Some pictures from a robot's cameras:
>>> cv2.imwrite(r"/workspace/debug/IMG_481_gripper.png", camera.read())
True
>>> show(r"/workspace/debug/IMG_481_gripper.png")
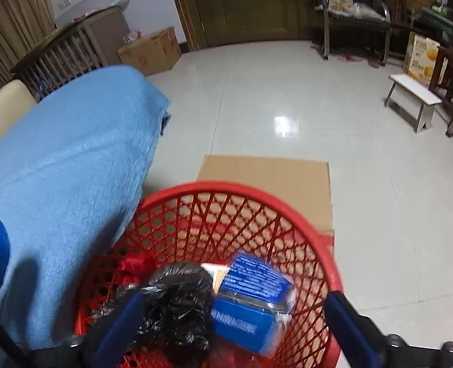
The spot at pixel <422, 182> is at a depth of 82.5cm.
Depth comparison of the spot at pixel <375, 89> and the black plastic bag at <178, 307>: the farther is the spot at pixel <375, 89>.
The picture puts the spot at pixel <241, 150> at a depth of 112.3cm.
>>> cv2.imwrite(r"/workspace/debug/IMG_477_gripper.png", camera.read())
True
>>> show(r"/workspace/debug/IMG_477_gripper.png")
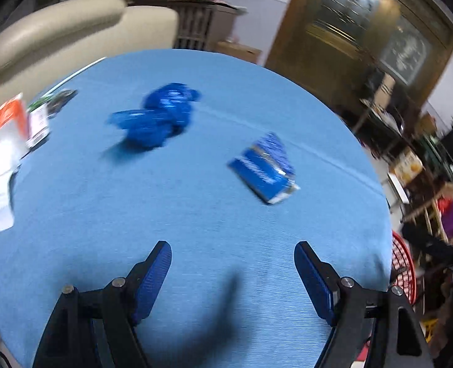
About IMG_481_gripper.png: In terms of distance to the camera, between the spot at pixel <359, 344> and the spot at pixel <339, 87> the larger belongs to the spot at pixel <339, 87>.
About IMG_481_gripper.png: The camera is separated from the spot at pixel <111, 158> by 25.1cm.
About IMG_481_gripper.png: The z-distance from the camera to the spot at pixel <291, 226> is 21.1cm.
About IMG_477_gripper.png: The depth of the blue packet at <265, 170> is 21.1cm.
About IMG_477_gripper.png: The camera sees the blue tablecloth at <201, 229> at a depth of 17.0cm.
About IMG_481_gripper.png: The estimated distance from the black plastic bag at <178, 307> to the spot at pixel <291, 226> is 12.5cm.
